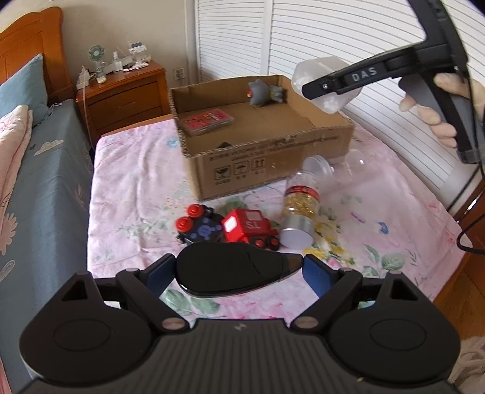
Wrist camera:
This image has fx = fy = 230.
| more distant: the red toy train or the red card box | red card box |
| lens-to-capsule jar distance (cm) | 23.5 |
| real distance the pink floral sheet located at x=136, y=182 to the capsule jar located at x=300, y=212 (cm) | 24.1 |
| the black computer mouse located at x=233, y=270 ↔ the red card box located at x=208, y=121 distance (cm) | 31.0 |
